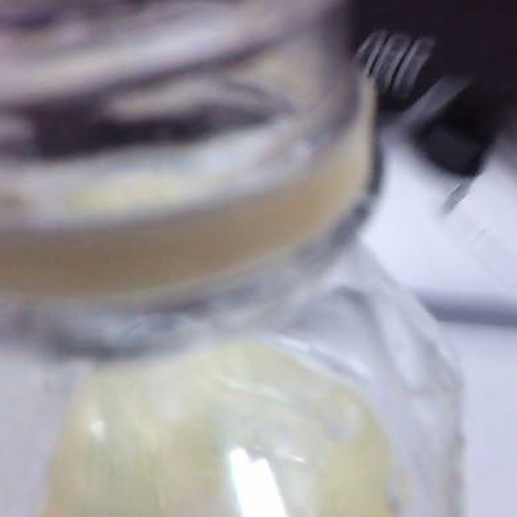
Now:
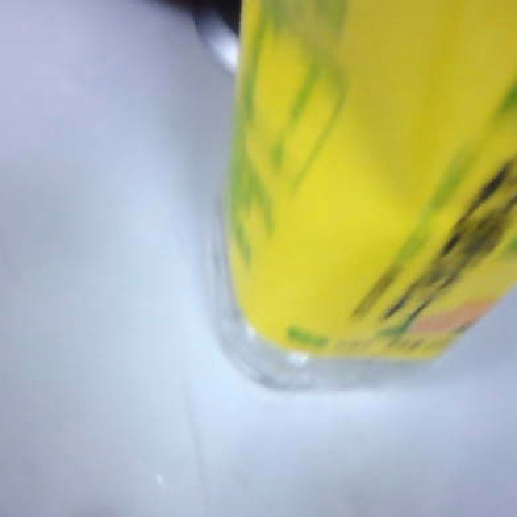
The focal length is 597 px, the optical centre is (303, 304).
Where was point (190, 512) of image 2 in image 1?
out of view
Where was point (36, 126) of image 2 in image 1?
out of view
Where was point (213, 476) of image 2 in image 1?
out of view
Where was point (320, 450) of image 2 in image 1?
out of view
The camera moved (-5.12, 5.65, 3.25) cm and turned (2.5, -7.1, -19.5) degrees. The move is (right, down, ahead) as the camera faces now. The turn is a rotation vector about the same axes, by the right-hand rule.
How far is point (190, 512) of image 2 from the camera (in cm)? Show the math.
In image 1: out of view, so can't triangulate
Depth by eye ≈ 12.0 cm
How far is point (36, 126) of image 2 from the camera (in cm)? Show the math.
In image 1: out of view, so can't triangulate
Depth by eye ≈ 15.8 cm
